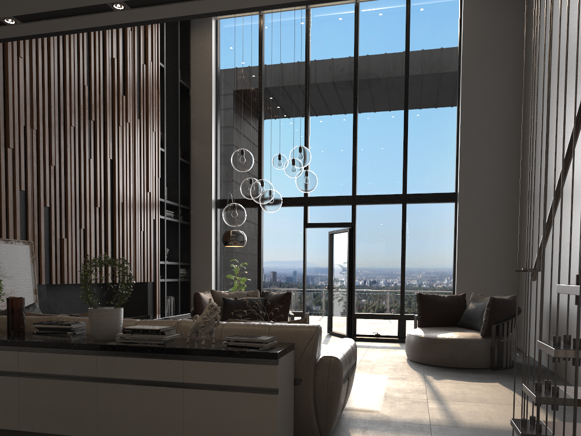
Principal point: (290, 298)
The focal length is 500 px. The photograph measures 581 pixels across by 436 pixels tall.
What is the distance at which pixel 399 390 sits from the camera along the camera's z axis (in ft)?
16.1

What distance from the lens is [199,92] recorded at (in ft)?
29.6

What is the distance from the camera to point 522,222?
307 inches

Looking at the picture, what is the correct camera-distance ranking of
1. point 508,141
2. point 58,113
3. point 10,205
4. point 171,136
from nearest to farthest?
point 10,205 < point 58,113 < point 508,141 < point 171,136

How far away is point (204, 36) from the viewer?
8.97m

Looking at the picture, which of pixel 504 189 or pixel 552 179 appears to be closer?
pixel 552 179

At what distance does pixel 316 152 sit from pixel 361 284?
247 centimetres

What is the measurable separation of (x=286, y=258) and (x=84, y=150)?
13.3 feet

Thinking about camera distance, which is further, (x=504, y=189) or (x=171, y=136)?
(x=171, y=136)

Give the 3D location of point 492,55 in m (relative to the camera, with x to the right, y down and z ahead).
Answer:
(3.19, -3.84, 7.84)

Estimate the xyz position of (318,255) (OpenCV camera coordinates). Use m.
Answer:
(1.48, -2.35, 26.68)

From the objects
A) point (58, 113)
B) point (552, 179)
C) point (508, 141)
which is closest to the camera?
point (58, 113)

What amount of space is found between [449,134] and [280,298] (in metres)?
4.08

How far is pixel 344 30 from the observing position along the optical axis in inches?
340

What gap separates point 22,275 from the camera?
16.3 ft

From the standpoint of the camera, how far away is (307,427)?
10.6 ft

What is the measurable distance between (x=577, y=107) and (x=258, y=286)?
5.59m

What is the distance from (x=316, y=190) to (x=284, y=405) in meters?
6.50

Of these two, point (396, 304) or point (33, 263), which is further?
point (396, 304)

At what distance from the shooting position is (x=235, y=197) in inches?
364

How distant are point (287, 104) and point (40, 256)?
5.43 metres

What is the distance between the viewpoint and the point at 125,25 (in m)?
3.04

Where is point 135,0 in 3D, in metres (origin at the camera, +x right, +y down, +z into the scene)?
(-0.86, -1.67, 2.77)
